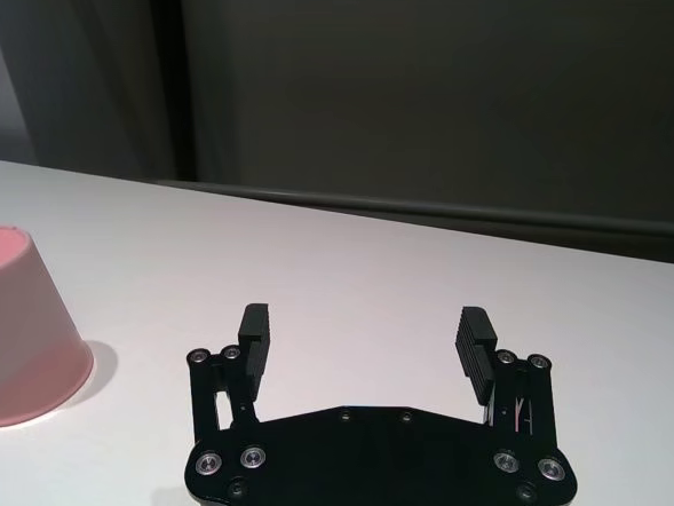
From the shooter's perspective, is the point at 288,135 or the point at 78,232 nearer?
the point at 78,232

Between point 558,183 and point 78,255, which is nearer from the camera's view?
point 78,255

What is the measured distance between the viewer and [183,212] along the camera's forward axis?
16.86 inches

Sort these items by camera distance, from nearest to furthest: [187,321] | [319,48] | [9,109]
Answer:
[187,321]
[9,109]
[319,48]

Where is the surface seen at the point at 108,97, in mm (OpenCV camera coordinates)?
(-367, -249, 721)

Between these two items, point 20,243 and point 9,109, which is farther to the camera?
point 9,109

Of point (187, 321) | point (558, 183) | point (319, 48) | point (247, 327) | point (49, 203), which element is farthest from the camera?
point (558, 183)

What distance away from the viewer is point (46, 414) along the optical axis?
229 millimetres

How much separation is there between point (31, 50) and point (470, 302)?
60.2 cm

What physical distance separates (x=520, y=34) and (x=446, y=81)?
13.4cm

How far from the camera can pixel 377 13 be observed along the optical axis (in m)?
0.76

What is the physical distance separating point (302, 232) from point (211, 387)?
27.4 centimetres

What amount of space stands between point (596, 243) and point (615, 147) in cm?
18.0

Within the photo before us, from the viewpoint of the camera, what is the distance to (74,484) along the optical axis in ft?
0.65

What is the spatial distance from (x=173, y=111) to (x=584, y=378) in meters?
0.90

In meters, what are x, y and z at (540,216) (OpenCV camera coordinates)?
(0.330, -0.058, 0.732)

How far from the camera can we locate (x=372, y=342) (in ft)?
0.94

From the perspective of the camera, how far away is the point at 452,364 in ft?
0.90

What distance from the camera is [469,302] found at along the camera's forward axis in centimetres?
32.6

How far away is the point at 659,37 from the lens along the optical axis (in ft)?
2.39

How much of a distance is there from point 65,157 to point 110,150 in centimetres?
11.3

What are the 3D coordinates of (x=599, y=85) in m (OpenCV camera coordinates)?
(0.449, -0.287, 0.775)

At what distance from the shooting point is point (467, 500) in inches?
3.72
